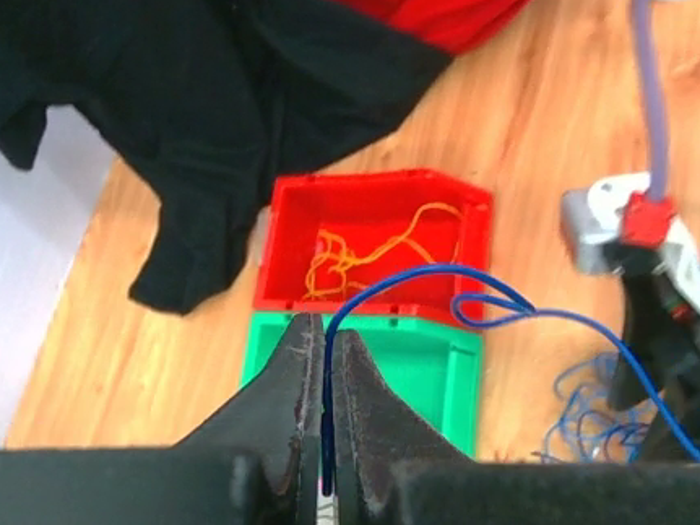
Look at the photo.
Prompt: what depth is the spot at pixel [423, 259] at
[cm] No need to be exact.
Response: 61 centimeters

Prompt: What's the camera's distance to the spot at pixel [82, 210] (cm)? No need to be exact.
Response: 77 centimeters

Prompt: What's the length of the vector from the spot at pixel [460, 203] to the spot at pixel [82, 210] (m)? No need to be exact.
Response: 0.43 meters

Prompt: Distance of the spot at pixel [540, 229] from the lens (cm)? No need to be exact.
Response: 59 centimeters

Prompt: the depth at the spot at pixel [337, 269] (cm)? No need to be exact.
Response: 63 centimeters

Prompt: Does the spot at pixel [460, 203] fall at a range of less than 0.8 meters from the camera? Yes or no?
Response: yes

